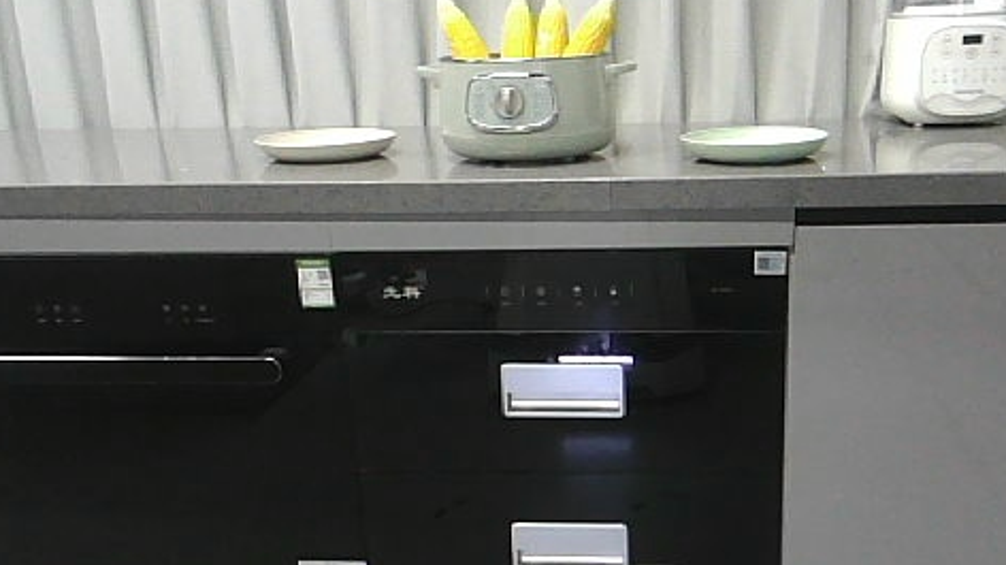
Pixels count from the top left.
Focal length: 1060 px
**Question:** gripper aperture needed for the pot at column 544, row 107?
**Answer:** Approximately 0.12 meters.

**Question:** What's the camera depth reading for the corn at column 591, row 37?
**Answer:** Approximately 1.43 meters.

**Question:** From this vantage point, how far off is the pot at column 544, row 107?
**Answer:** Approximately 1.35 meters.

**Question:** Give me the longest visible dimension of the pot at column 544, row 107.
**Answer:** Approximately 0.23 meters.

